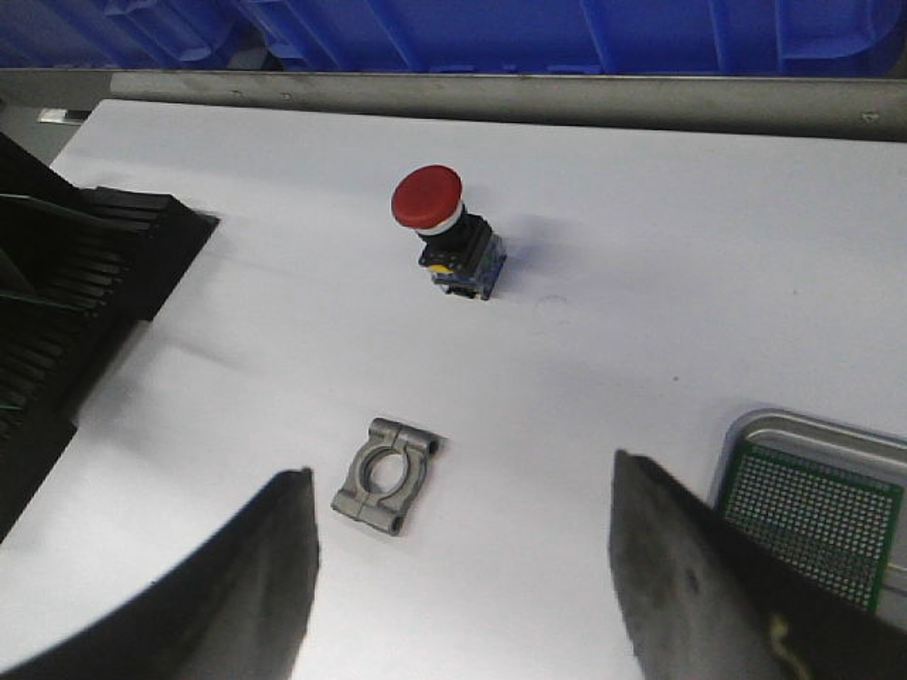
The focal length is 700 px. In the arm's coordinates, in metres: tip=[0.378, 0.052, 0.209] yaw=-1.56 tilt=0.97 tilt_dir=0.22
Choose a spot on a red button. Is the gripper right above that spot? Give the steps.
Red button: at (427, 197)
Where the gripper would land: (622, 672)
Offset right in the picture ≈ -0.055 m
Offset up in the picture ≈ 0.207 m
Picture right, in the arm's axes = (cos(yaw), sin(yaw)) = (cos(-1.56), sin(-1.56)) = (0.011, -1.000)
Picture up, in the arm's axes = (-sin(yaw), cos(yaw)) = (1.000, 0.011)
Move = offset right × picture right + offset up × picture up = -0.055 × (0.011, -1.000) + 0.207 × (1.000, 0.011) = (0.206, 0.057) m
New position = tip + move = (0.378, 0.052) + (0.206, 0.057) = (0.584, 0.109) m
Length of the move = √(0.206² + 0.057²) = 0.214 m
Lined up (within 0.02 m)? 0.214 ≥ 0.02, so no
